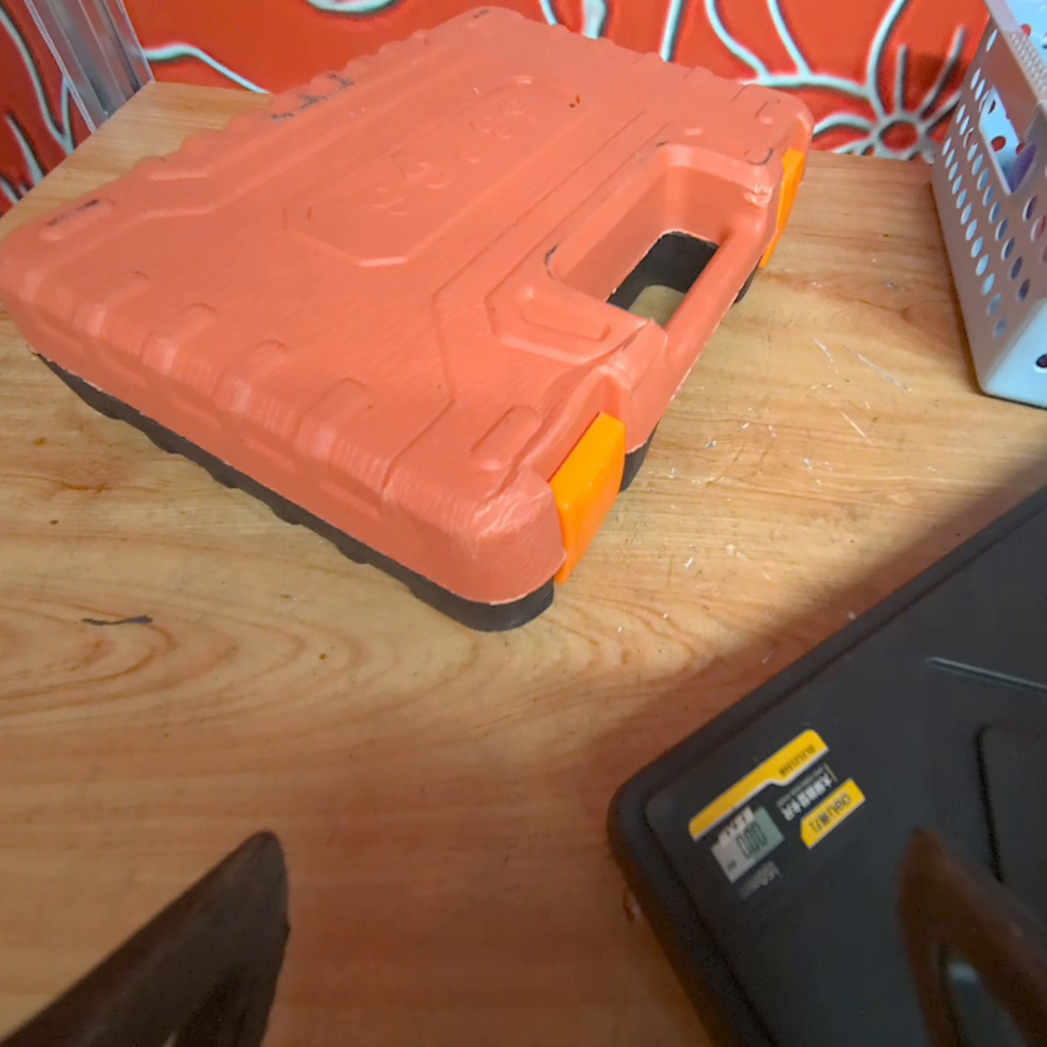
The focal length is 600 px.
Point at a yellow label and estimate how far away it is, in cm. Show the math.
Position in the image: (825, 817)
Edges: (802, 838), (859, 788)
Apparent size = √((859 − 802)² + (838 − 788)²) = 76 px
Physical size ≈ 1.8 cm
Depth = focal length × physical size / apparent size = 600 × 1.8 / 76 = 14.2 cm
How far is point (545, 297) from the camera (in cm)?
17.1
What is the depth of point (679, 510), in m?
0.206
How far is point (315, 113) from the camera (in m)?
0.220
